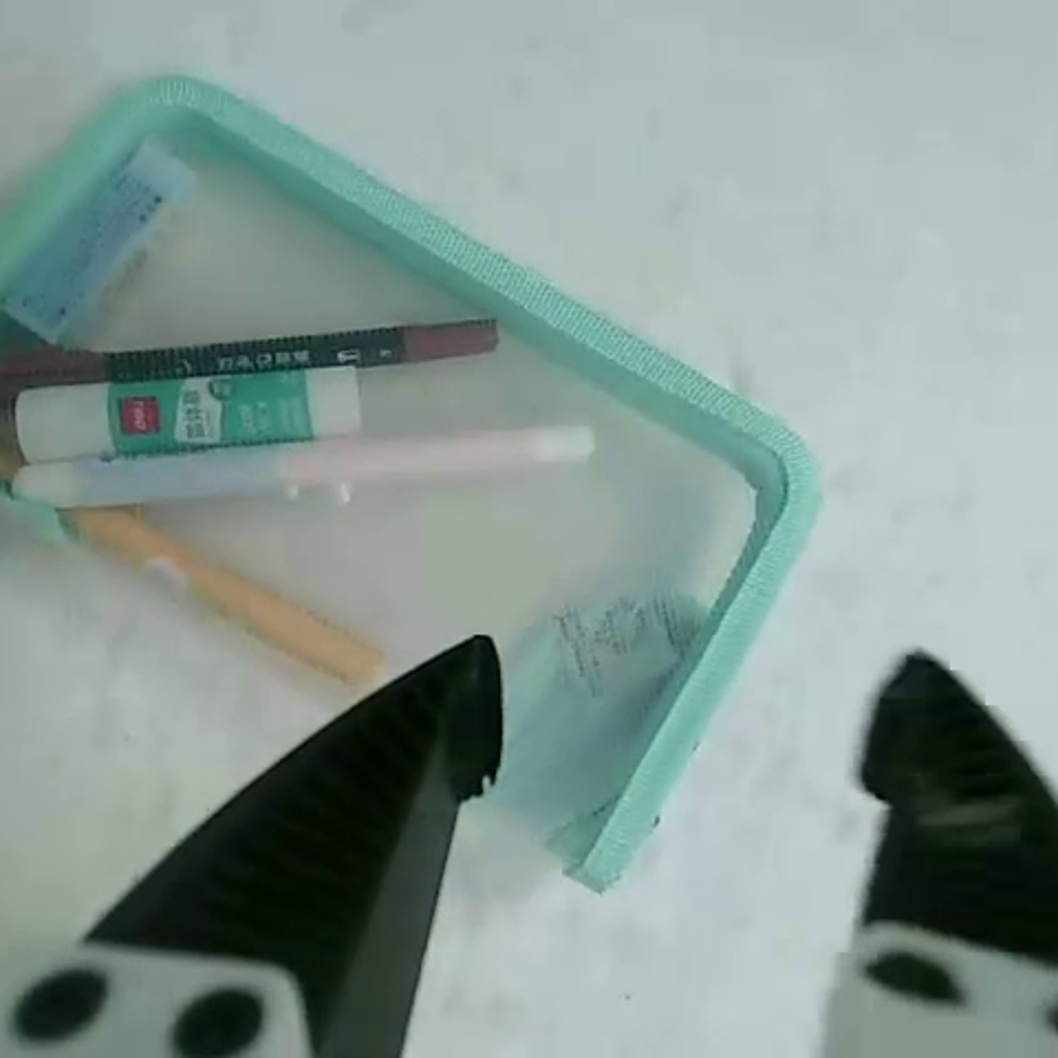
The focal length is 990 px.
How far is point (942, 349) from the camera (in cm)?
35.3
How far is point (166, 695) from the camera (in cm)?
28.9
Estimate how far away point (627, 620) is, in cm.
31.2
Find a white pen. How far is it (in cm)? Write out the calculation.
Pixel: (446, 461)
Opposite edges: (14, 489), (593, 440)
Size in the image = √((593 - 14)² + (489 - 440)²) = 581 px
Actual size ≈ 16.3 cm
Depth = focal length · actual size / size in the image = 990 · 16.3 / 581 = 27.8 cm
